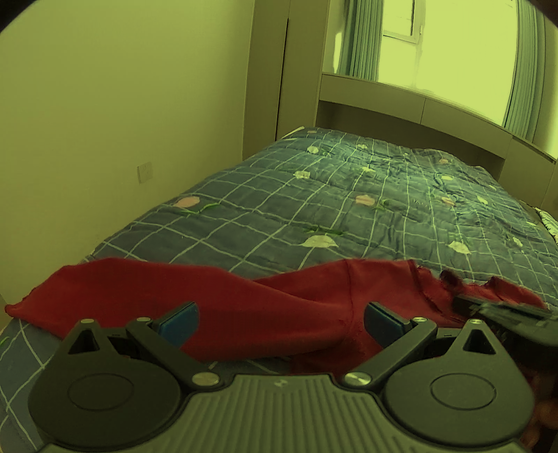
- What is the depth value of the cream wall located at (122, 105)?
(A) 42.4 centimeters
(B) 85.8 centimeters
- B
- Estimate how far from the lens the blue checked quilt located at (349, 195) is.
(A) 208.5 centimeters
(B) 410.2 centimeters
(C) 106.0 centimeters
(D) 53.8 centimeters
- D
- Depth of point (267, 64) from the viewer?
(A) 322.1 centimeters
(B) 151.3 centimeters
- B
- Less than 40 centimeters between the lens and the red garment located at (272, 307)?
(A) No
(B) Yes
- B
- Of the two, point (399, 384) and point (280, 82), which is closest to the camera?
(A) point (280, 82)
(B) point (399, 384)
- B
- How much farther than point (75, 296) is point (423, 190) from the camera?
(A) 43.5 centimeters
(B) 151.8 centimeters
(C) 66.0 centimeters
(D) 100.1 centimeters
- A
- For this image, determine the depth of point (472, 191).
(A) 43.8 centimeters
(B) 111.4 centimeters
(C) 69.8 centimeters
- C
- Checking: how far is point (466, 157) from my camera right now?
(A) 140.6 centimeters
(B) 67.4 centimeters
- A
